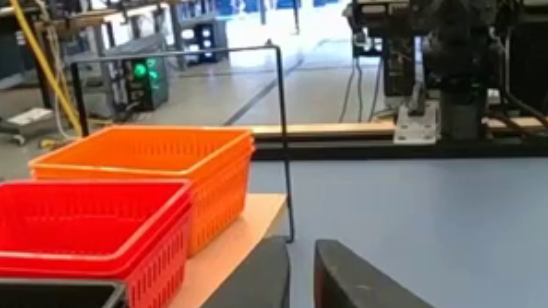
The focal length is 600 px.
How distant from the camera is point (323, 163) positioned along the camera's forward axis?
0.765 meters

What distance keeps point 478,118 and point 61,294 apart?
22.77 inches

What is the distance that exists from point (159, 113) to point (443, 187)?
4000 millimetres

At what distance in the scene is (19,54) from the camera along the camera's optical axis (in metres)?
4.581

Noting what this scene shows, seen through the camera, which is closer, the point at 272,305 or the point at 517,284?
the point at 272,305

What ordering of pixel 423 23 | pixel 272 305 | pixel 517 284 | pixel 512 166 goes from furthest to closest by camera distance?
pixel 512 166 > pixel 423 23 > pixel 517 284 > pixel 272 305

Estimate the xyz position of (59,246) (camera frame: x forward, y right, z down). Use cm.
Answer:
(41.4, -15.2, 6.5)

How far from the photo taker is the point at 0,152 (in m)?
3.859

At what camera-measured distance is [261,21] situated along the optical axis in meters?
5.144

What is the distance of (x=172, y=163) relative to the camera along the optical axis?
1.688 feet

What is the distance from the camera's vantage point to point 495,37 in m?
0.711

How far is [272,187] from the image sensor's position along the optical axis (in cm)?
70.3

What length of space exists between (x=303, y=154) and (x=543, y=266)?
1.163 feet

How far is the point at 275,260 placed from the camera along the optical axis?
93 millimetres

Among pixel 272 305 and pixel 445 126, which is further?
pixel 445 126

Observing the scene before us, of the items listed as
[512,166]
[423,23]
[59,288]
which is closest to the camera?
[59,288]

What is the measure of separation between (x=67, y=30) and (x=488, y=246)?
14.732 feet

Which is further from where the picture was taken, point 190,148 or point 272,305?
point 190,148

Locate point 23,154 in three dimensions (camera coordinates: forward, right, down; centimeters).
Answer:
(376.8, -162.6, 0.0)

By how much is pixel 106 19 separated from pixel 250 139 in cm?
452.8

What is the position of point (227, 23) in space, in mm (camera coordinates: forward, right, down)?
(5149, -406, -1123)

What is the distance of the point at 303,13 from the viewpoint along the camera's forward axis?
5.175 metres

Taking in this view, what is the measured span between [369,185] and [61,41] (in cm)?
435.3
